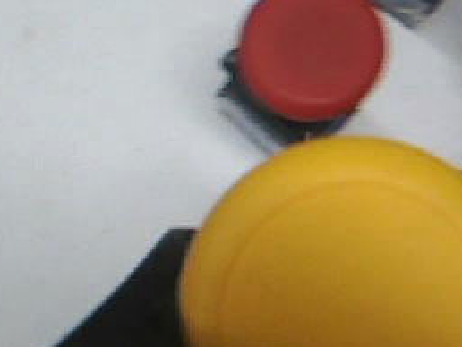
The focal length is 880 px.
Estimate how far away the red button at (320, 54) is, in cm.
22.0
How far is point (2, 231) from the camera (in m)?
0.267
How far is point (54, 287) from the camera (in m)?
0.266
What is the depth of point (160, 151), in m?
0.282
